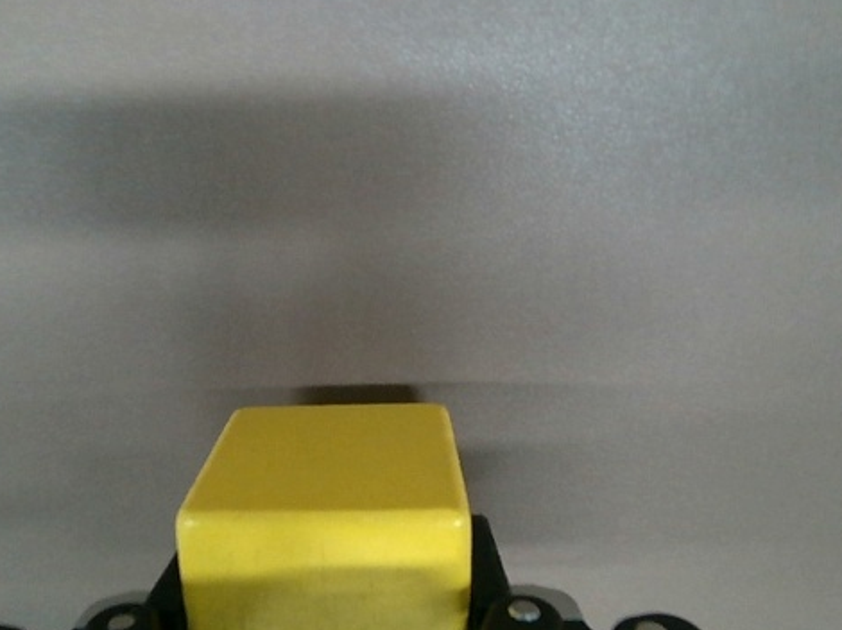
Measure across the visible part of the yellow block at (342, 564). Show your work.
Physical size ≈ 5.0 cm
Edges: (180, 564), (470, 564)
Size in the image = 470 − 180 = 290 px
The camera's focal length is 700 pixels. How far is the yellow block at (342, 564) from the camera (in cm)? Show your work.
Distance from the camera = focal length × physical size / size in the image = 700 × 5.0 / 290 = 12.1 cm
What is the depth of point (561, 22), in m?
0.153
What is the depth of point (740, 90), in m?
0.156
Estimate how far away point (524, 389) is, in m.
0.173
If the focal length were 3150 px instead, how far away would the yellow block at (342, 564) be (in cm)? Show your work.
Distance from the camera = focal length × physical size / size in the image = 3150 × 5.0 / 290 = 54.3 cm
